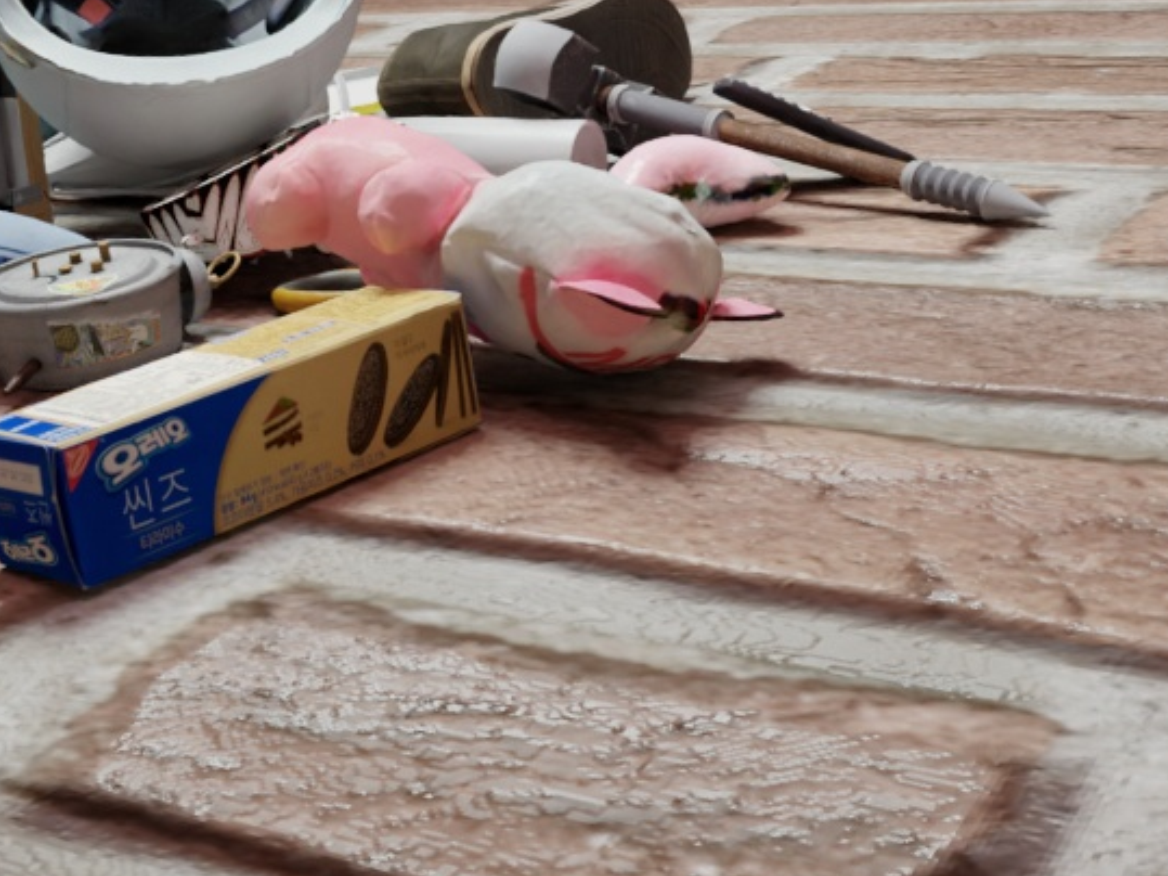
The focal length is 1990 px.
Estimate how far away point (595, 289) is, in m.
0.975
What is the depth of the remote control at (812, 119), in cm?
114.5
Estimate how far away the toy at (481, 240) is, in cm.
85.9
